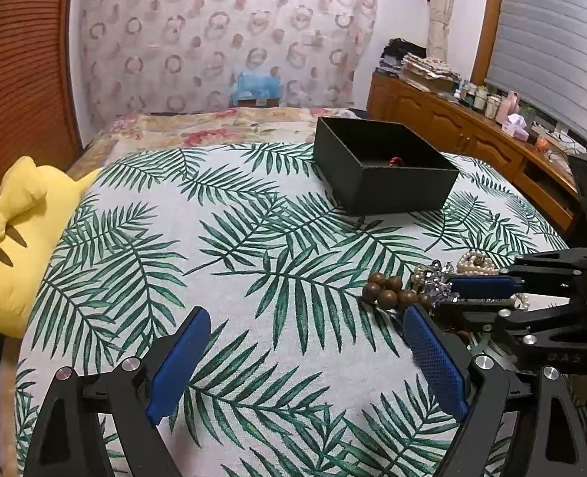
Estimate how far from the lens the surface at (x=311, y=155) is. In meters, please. 0.343
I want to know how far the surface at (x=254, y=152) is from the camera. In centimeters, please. 33.8
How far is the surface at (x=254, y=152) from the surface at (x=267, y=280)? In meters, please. 0.206
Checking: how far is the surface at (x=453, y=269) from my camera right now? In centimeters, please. 21.3
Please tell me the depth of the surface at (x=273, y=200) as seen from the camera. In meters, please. 0.264
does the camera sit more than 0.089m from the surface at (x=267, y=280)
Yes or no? Yes
